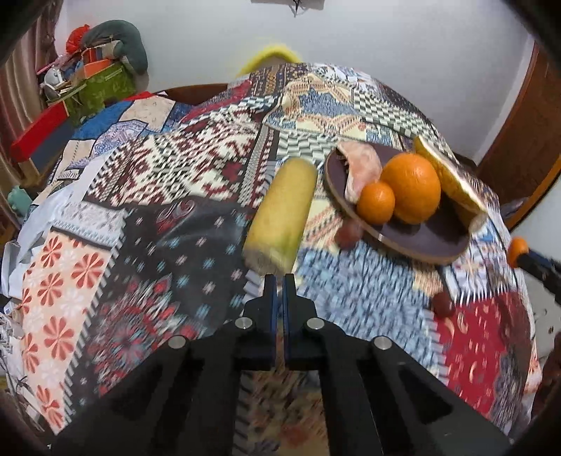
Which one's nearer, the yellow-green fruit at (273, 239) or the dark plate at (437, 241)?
yellow-green fruit
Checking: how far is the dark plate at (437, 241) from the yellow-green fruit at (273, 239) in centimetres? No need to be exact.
18
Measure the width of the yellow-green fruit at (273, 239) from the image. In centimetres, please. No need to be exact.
3
